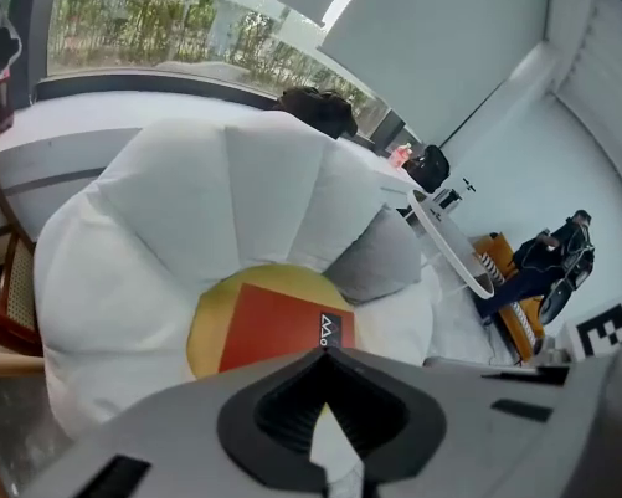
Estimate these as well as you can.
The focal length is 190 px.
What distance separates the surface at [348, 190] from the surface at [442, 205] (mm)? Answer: 2274
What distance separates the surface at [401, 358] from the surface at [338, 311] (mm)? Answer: 225
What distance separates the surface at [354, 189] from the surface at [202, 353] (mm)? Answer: 506
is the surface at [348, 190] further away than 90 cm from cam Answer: no
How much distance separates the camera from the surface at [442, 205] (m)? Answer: 2.063
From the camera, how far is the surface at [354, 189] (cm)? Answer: 48.9
